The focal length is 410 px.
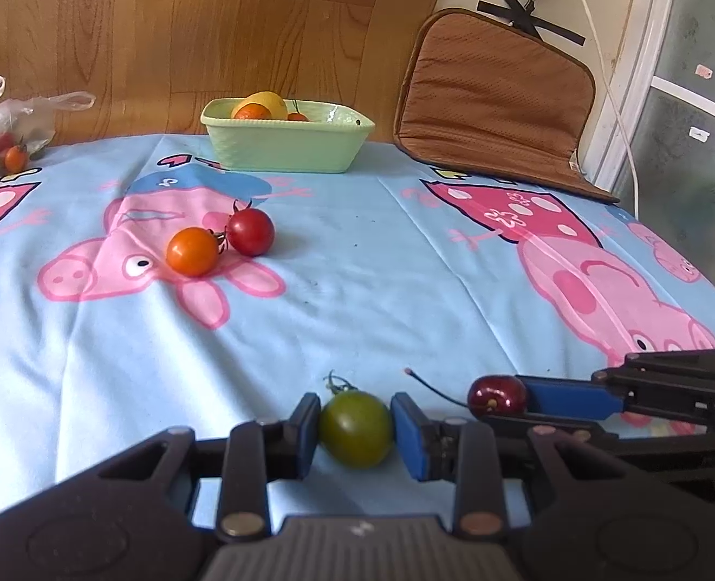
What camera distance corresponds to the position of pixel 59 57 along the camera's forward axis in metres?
0.379

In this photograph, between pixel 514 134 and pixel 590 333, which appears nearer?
pixel 590 333

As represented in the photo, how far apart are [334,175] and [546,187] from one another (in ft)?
1.059

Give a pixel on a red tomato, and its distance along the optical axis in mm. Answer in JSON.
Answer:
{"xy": [250, 231], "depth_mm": 242}

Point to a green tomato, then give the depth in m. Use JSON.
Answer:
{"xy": [356, 427], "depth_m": 0.132}

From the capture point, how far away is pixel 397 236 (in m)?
0.305

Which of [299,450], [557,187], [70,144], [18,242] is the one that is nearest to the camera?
[299,450]

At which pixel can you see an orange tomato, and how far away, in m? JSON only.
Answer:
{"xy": [193, 251], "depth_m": 0.217}

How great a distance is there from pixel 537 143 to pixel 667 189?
26.7cm

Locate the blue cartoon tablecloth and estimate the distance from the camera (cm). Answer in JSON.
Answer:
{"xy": [379, 284], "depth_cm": 24.9}

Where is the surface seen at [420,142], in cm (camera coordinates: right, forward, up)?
(9.3, 56.8, 22.0)

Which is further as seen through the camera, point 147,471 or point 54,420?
point 54,420

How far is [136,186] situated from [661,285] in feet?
1.733

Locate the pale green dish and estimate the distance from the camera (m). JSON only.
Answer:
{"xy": [292, 151], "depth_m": 0.367}

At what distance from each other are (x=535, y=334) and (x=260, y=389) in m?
0.169

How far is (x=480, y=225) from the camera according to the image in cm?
34.9

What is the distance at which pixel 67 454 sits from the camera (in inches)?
4.82

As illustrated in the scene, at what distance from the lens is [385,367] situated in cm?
19.7

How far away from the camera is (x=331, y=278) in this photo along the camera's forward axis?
244 millimetres

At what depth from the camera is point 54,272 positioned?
20.2 centimetres

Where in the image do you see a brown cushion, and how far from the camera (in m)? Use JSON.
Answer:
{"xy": [495, 99], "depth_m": 0.582}

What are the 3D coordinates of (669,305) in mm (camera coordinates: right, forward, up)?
(309, 313, -11)

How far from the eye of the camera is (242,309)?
209 mm
